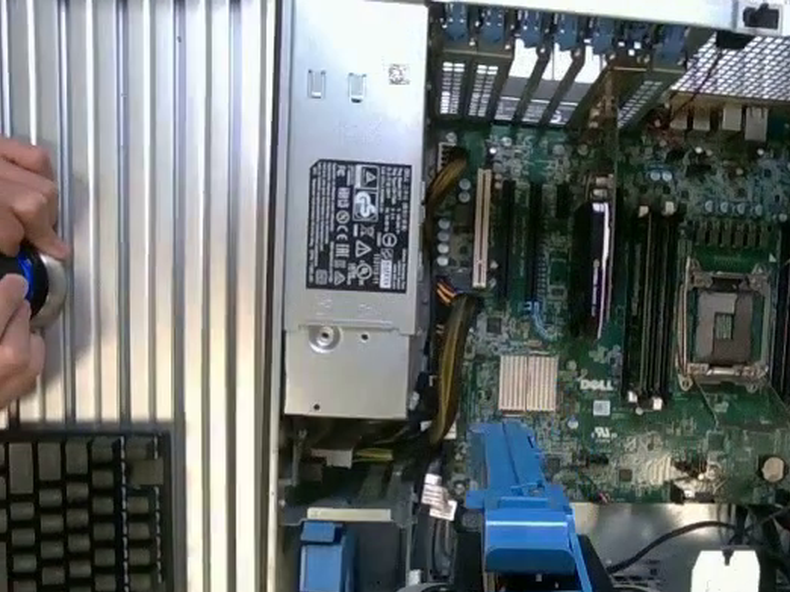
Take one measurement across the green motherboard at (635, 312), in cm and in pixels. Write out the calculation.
True size ≈ 28.9 cm
Edge pixels: (634, 500), (637, 132)
Size in pixels = √((637 − 634)² + (500 − 132)²) = 368 px
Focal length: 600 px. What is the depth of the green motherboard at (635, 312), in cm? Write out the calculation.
Depth = focal length × true size / size in pixels = 600 × 28.9 / 368 = 47.1 cm
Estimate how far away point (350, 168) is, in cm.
29.7
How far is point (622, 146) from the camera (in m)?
0.459
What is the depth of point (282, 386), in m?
0.304
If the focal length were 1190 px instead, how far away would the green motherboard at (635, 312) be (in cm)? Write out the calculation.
Depth = focal length × true size / size in pixels = 1190 × 28.9 / 368 = 93.5 cm
